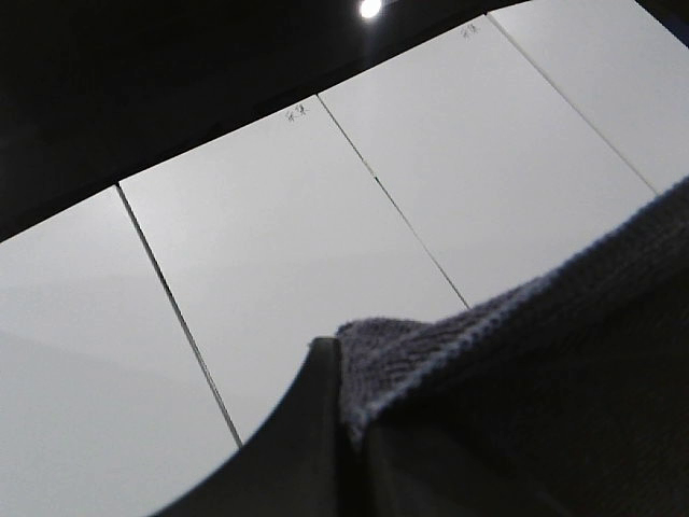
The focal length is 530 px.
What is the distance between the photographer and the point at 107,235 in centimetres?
88.9

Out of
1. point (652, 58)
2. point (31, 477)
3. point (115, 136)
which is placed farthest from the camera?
point (115, 136)

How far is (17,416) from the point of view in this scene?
76.0cm

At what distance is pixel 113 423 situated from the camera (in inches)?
29.76

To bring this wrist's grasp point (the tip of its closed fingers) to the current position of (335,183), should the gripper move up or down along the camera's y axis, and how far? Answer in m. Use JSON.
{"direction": "up", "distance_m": 0.122}

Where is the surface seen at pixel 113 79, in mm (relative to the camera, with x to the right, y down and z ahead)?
(-1194, -814, 2798)

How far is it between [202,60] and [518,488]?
3052mm

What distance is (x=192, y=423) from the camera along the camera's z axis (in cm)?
75.3

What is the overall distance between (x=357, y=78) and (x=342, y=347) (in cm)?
98.6

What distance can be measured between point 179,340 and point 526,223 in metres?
0.591

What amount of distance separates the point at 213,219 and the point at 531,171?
1.833 ft

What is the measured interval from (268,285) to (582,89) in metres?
0.697

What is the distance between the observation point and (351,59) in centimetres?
286.9

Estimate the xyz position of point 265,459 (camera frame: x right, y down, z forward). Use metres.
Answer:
(-0.010, 0.030, 0.071)

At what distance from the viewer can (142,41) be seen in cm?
290.1

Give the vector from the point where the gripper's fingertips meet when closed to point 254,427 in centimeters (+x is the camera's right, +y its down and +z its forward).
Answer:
(-12.3, 23.8, 63.0)

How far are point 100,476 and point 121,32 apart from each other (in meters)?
2.768

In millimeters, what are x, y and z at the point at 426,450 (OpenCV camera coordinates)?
(12, 30, 74)

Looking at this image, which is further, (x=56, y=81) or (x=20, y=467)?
(x=56, y=81)

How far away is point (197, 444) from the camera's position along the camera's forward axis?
0.741m

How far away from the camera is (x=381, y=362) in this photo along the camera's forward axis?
0.313 ft

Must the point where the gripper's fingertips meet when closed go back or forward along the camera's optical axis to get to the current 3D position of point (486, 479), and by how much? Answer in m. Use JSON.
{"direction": "back", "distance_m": 0.055}

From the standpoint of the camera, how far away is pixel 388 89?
1.026 m

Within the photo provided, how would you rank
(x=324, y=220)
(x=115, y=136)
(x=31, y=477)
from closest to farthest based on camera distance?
1. (x=31, y=477)
2. (x=324, y=220)
3. (x=115, y=136)

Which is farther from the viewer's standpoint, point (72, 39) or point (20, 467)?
point (72, 39)

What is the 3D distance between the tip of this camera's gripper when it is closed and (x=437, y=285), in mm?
743

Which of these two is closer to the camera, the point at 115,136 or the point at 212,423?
the point at 212,423
